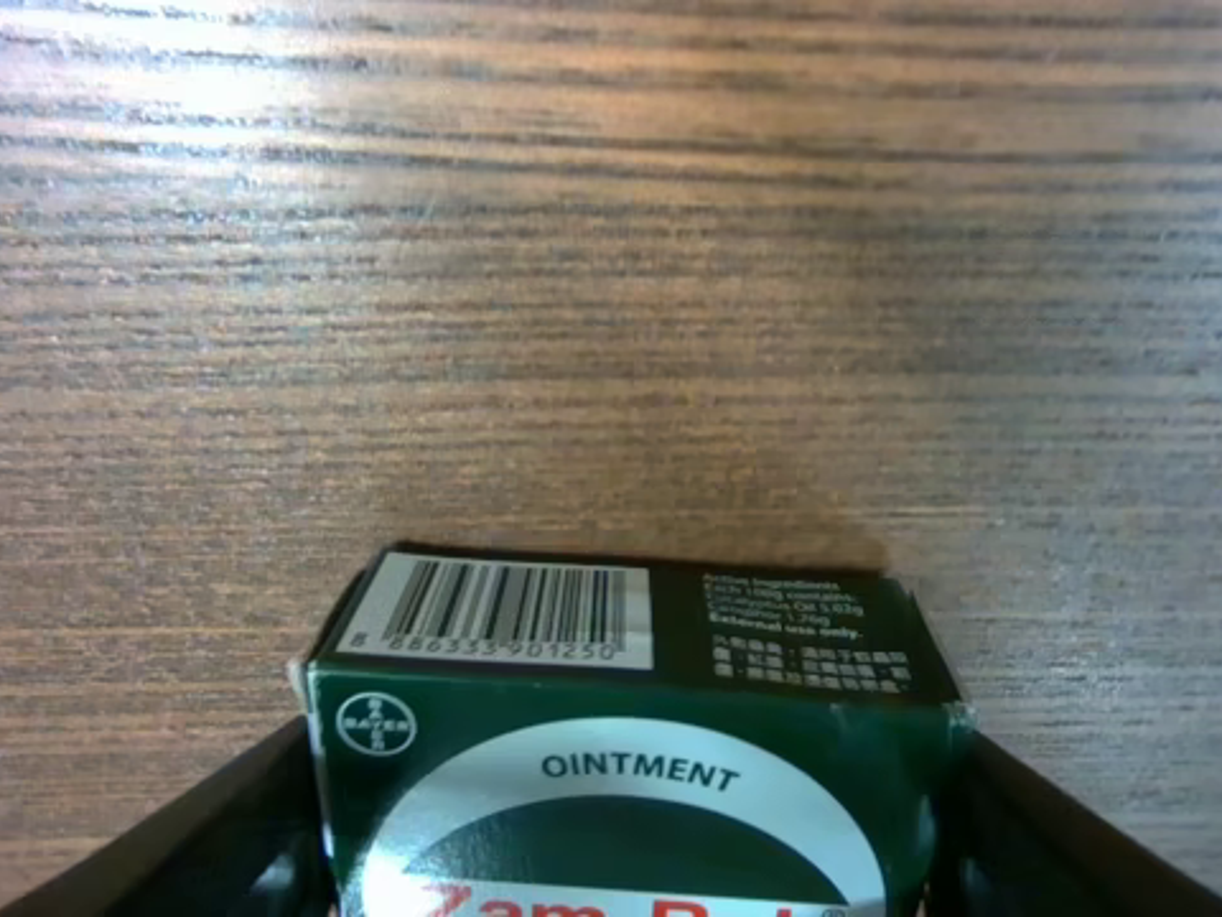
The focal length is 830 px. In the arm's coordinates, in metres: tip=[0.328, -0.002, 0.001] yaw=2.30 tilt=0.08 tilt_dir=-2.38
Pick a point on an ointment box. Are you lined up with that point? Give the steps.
Ointment box: pixel (630, 767)
Going straight down, the gripper lands at: (627, 752)
Error right in the picture ≈ 0.001 m
Error up in the picture ≈ 0.013 m
Picture right, in the arm's axes = (cos(yaw), sin(yaw)) = (cos(2.30), sin(2.30)) = (-0.666, 0.746)
Picture up, in the arm's axes = (-sin(yaw), cos(yaw)) = (-0.746, -0.666)
Move = error right * picture right + error up * picture up = 0.001 * (-0.666, 0.746) + 0.013 * (-0.746, -0.666) = (-0.010, -0.008) m
New position = tip + move = (0.328, -0.002) + (-0.010, -0.008) = (0.318, -0.010) m
Distance to move = sqrt((-0.010)^2 + (-0.008)^2) = 0.013 m
Lined up (within 0.02 m)? 0.013 < 0.02, so yes
